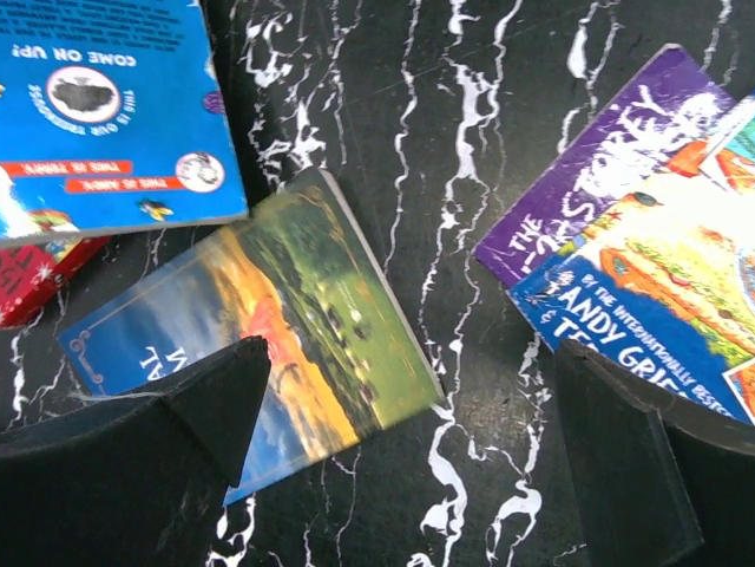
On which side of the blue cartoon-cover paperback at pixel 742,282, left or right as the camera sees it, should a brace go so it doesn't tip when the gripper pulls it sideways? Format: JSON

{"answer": "left"}

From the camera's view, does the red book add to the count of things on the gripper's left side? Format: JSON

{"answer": "yes"}

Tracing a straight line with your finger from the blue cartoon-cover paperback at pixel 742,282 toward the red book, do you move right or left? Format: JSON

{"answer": "left"}

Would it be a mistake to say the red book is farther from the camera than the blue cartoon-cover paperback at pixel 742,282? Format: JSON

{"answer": "no"}

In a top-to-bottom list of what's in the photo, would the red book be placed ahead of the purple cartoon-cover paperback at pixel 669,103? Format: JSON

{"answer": "no"}

